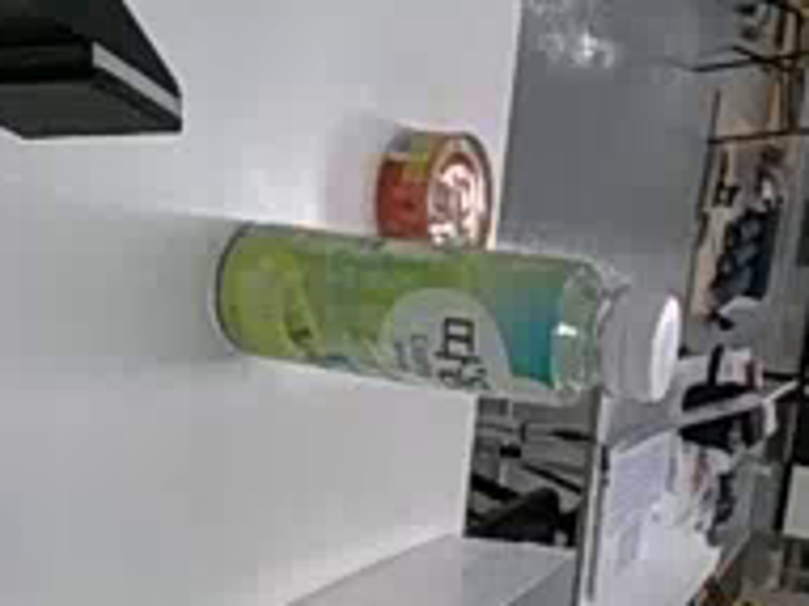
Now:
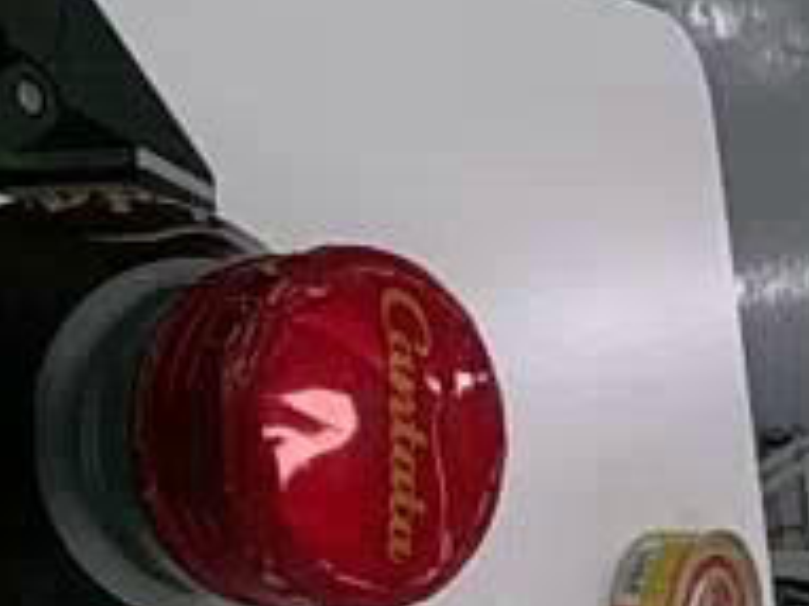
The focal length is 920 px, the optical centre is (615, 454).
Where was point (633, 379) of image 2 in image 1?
[437, 15]
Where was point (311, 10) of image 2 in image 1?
out of view
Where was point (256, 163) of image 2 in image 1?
out of view
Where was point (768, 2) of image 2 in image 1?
out of view
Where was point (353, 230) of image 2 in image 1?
out of view
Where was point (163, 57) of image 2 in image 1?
out of view
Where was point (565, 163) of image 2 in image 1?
out of view
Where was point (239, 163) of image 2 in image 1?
out of view
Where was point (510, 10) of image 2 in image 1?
out of view
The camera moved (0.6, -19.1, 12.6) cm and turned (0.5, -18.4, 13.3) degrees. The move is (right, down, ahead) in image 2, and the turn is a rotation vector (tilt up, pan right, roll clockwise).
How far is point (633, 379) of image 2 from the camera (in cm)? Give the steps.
In image 1: (437, 15)
Lens distortion: small
With the camera's turn undone = (437, 15) rotated by (-0.5, 18.4, -13.3) degrees = (640, 54)
Disparity in y = 54 - 379 = -325 px
Pixels from centre = 54 - 454 = -400 px
Depth = (focal length · move down - pixels from centre · move ahead) / disparity = (920 · (-19.1) - (-400) · 12.6) / (-325) = (-17572 - (-5040)) / (-325) = -12532 / (-325) = 38.6 cm
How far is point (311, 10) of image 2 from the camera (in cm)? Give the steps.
In image 1: out of view, so can't triangulate
Depth ≈ 25.8 cm
